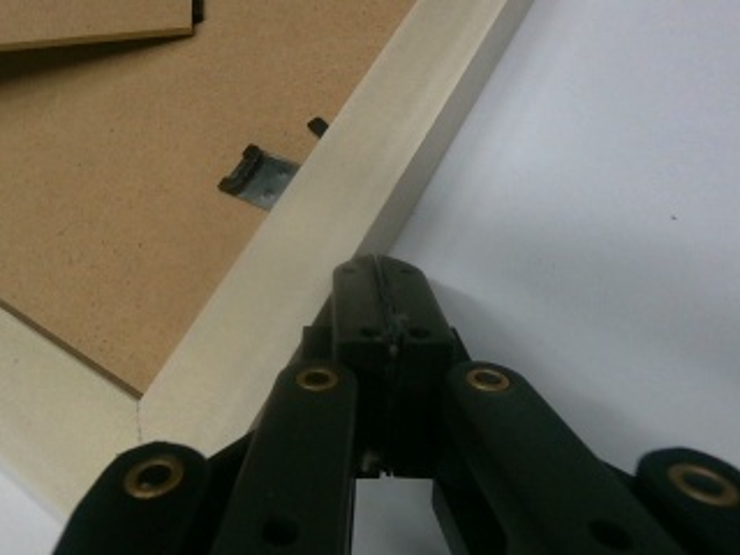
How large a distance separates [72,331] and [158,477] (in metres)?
0.060

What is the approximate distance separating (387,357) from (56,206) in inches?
4.12

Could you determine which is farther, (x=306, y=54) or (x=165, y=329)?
(x=306, y=54)

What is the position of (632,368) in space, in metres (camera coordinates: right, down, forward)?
(0.052, 0.018, 0.106)

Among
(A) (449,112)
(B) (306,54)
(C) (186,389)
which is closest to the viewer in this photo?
(C) (186,389)

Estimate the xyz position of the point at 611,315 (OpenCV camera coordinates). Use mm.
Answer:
(51, 8, 112)

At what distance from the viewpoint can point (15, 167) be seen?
13.9 cm

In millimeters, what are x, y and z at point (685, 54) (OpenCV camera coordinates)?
(83, -59, 141)

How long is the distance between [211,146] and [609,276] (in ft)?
0.322

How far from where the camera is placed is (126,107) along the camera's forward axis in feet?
0.459

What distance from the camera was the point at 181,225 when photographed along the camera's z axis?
0.365 feet

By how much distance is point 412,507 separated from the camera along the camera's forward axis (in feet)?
0.321

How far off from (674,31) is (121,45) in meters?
0.165

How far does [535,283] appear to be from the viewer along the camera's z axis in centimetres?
11.7

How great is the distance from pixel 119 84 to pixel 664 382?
16.2 centimetres

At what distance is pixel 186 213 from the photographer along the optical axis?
11.3 centimetres

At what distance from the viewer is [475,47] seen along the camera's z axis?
11.5cm

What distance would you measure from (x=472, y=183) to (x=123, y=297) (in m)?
0.087

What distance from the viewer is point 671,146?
0.422ft

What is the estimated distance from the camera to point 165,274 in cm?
10.4

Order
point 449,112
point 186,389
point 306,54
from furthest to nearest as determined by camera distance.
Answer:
point 306,54 → point 449,112 → point 186,389

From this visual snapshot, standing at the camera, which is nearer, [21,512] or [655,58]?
[21,512]
